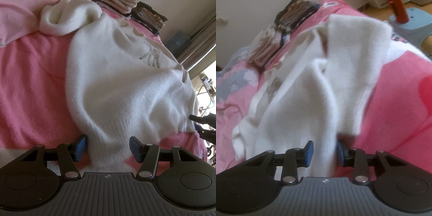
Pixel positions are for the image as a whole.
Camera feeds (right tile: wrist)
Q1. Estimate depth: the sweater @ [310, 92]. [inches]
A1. about 7.5 in

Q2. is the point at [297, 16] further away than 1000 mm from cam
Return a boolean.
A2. false

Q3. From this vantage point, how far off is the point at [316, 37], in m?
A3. about 0.252 m

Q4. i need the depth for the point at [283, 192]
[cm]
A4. about 4.6 cm

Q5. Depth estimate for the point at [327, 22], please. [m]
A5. about 0.256 m

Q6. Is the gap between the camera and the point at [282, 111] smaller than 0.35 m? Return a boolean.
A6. true

